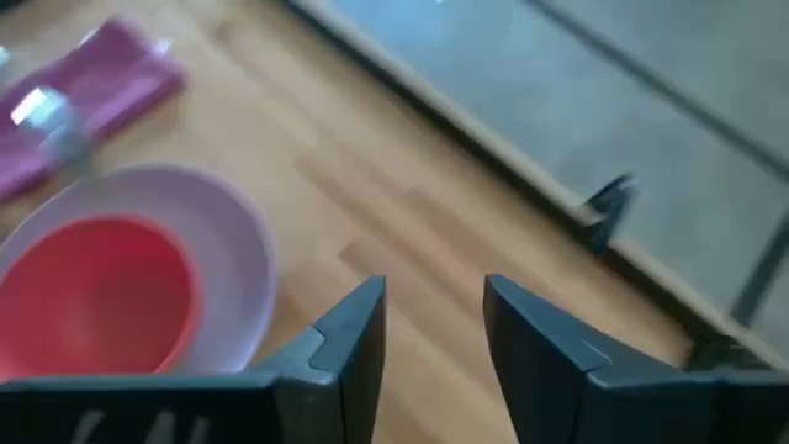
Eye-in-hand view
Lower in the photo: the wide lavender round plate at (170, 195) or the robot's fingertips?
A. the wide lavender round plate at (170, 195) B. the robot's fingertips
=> B
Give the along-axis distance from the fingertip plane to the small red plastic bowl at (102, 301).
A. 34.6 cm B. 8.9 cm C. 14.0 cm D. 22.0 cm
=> D
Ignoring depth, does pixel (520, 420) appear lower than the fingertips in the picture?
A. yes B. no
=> A
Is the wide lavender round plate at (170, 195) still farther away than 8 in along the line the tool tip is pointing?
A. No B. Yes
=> B
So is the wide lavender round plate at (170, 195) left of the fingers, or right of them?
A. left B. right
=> A
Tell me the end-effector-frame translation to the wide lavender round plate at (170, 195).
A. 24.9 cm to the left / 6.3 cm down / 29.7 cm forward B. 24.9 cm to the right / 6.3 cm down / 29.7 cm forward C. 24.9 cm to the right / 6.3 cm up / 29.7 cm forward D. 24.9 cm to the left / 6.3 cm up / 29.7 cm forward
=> A
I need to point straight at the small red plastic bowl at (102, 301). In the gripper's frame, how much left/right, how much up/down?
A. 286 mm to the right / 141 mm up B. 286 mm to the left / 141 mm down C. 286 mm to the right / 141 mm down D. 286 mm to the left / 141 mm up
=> B
